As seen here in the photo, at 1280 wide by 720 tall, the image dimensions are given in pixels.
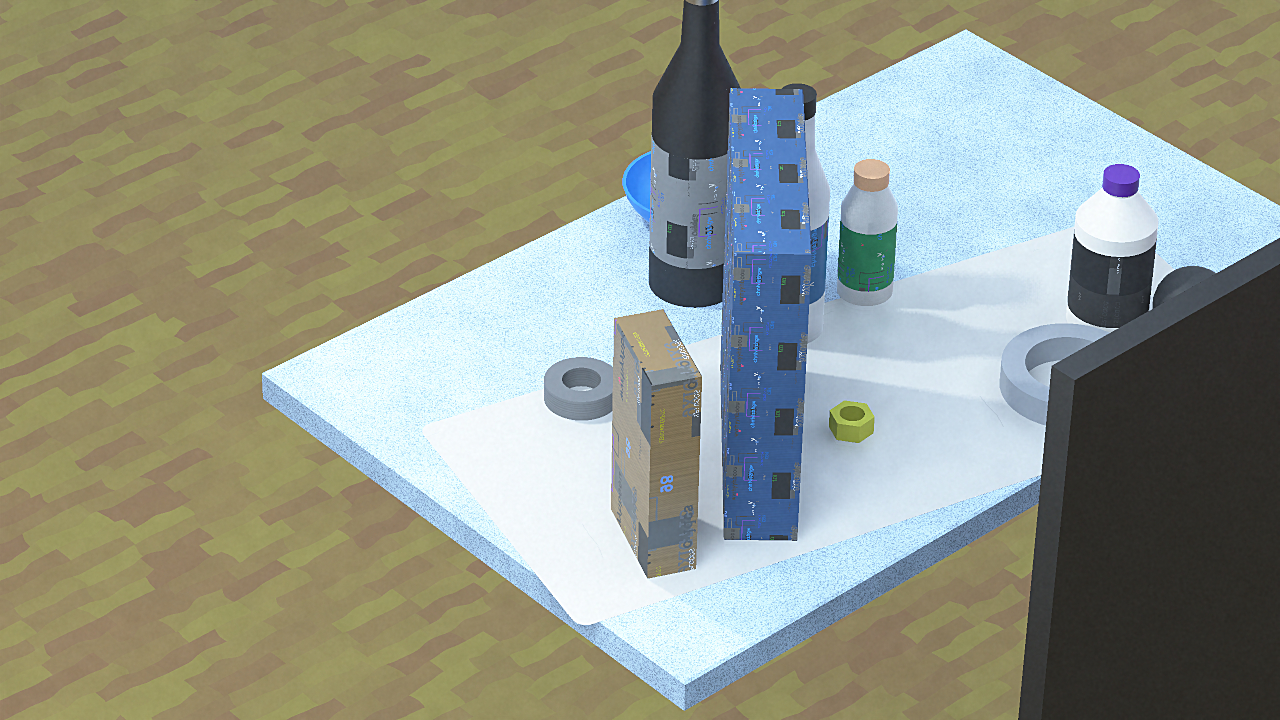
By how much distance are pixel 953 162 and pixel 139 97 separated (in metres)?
1.849

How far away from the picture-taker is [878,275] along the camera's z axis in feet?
11.347

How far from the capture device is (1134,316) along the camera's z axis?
343.0 cm

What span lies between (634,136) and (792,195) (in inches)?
82.31

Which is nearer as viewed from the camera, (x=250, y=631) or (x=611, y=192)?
(x=250, y=631)

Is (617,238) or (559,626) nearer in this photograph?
(617,238)

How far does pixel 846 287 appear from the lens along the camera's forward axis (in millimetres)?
3472

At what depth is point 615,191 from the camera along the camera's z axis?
16.723 ft

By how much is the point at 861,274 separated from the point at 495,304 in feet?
1.016

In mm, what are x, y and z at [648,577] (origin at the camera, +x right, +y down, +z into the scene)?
(7, 168, 3177)

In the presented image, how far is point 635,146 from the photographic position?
5180mm

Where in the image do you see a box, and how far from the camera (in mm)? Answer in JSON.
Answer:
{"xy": [764, 314], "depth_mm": 3089}

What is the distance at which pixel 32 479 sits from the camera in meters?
4.612

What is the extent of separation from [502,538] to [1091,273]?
55.9cm

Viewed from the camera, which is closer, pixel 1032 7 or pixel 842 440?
pixel 842 440

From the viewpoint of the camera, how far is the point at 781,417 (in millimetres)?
3146

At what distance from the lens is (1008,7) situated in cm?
546.5

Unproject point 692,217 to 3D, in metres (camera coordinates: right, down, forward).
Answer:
(0.044, -0.118, 3.415)
